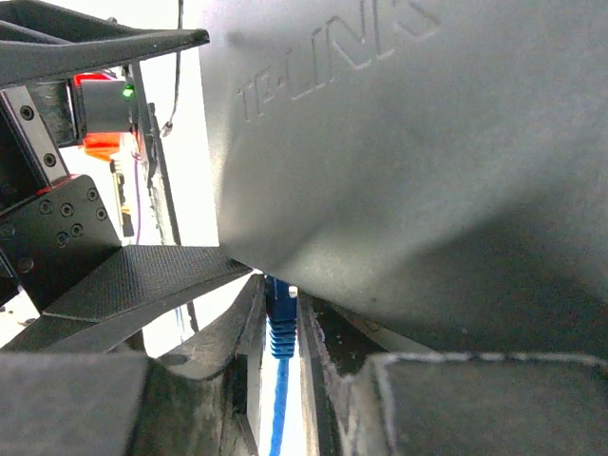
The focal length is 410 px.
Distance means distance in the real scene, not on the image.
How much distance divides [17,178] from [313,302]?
0.452 feet

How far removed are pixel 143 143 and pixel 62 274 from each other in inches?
13.39

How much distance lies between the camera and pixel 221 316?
0.100 metres

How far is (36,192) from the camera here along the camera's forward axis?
16.5 cm

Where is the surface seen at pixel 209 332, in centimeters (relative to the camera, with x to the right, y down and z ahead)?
(-2.1, 2.3, 8.9)

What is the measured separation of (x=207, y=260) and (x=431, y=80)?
12.3cm

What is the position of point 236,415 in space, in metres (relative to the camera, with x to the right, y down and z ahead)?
(-0.010, 0.029, 0.062)

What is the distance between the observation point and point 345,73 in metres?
0.075

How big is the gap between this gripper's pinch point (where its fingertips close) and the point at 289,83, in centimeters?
7.7

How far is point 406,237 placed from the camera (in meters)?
0.068

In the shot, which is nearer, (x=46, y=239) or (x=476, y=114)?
(x=476, y=114)

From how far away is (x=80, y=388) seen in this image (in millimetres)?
31

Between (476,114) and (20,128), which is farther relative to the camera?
(20,128)

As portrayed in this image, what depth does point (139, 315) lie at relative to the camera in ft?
0.480

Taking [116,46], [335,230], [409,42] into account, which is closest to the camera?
[409,42]

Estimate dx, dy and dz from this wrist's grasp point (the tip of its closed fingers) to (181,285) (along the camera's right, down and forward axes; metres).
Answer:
(-0.038, 0.001, 0.002)

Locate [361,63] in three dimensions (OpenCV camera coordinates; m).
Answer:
(0.010, -0.028, 0.071)

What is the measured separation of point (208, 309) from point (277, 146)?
0.249m

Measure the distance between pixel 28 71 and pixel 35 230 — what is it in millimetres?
73

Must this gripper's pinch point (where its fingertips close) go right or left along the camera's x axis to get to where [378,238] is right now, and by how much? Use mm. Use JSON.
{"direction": "right", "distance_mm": 21}

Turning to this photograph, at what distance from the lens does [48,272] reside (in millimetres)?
160

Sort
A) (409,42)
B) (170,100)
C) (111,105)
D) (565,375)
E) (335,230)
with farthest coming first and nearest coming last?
1. (111,105)
2. (170,100)
3. (335,230)
4. (409,42)
5. (565,375)

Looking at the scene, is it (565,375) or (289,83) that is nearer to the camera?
(565,375)

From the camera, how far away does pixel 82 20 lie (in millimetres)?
136

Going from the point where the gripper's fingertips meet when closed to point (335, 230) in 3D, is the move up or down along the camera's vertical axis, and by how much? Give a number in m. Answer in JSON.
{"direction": "up", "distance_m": 0.019}

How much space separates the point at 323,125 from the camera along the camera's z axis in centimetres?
8.4

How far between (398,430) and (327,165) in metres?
0.062
